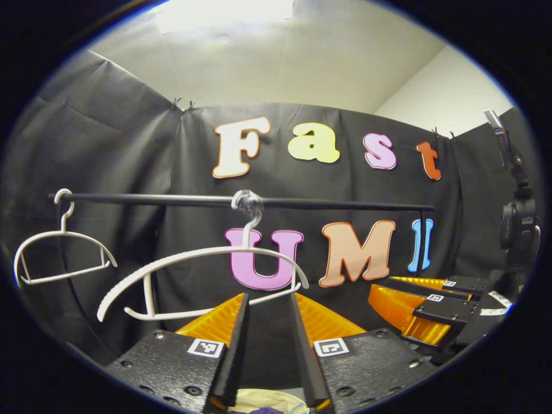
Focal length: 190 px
Q1. Locate a rail and estimate the distance from the camera (cm).
A1. <217, 202>, 24 centimeters

Q2. Please tell me whether pixel <269, 226> or pixel <307, 333> is farther from the camera.
A2. pixel <269, 226>

